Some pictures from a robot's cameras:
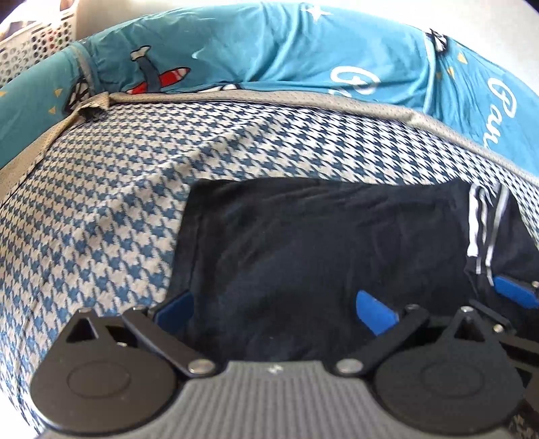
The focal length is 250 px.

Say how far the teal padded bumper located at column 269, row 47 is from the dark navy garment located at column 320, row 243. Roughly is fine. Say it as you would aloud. Thirty-three centimetres.
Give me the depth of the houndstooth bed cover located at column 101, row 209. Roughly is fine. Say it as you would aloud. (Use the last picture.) Twenty-one centimetres.
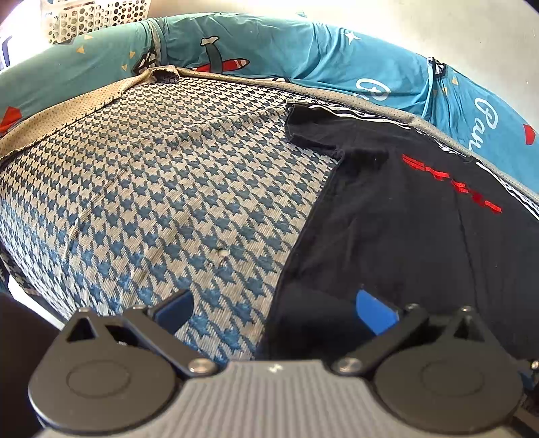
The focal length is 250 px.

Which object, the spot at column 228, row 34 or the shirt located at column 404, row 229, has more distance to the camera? The spot at column 228, row 34.
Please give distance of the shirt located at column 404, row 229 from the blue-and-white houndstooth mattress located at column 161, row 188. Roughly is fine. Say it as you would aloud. Twenty-five centimetres.
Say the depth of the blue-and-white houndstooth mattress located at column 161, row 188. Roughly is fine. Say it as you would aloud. Twenty-three centimetres.
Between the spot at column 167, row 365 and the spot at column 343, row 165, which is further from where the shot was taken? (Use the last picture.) The spot at column 343, row 165.
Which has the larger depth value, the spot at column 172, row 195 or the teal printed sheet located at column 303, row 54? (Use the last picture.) The teal printed sheet located at column 303, row 54.
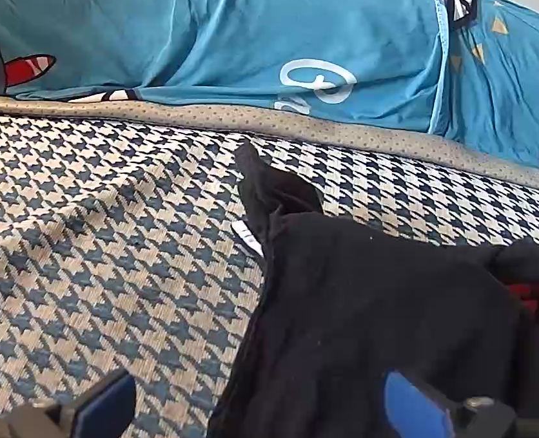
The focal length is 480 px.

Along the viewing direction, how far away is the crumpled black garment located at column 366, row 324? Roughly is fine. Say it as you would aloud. Twenty-four centimetres.
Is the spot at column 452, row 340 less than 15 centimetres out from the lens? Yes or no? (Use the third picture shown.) No.
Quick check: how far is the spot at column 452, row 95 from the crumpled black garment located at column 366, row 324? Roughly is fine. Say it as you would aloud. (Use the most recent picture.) Thirty-two centimetres.
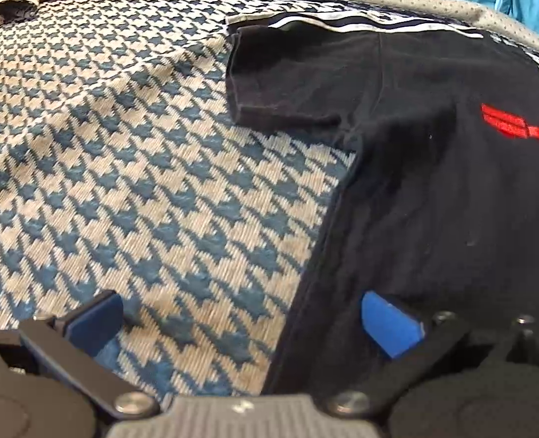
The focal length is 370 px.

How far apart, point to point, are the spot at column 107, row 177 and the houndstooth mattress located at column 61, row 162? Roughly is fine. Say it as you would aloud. Four centimetres.
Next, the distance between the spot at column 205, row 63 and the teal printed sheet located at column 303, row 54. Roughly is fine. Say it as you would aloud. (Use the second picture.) Twenty-four centimetres.
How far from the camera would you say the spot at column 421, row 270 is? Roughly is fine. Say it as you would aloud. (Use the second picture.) Twenty centimetres.
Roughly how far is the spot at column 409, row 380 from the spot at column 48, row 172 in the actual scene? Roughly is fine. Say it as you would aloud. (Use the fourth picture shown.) Twenty-one centimetres.
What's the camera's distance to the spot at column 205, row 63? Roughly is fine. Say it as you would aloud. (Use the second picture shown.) Fifty centimetres.
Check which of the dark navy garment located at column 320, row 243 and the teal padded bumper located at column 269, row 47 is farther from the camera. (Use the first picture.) The teal padded bumper.
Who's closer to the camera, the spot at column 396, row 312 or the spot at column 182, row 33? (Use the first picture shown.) The spot at column 396, row 312.
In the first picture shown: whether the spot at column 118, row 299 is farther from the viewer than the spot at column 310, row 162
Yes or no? No.
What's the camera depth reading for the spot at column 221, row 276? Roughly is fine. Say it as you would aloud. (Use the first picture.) Eighteen centimetres.
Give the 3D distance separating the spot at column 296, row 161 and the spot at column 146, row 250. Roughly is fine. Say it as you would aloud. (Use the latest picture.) Nine centimetres.
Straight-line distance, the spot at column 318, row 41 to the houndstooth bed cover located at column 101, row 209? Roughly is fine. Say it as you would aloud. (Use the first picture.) Thirty-eight centimetres.
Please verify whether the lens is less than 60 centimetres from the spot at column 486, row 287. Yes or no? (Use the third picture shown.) Yes.
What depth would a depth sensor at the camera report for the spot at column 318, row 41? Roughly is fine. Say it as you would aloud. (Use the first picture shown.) Thirty-one centimetres.
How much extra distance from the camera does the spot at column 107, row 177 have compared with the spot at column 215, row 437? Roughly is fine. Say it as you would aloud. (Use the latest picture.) Fourteen centimetres.
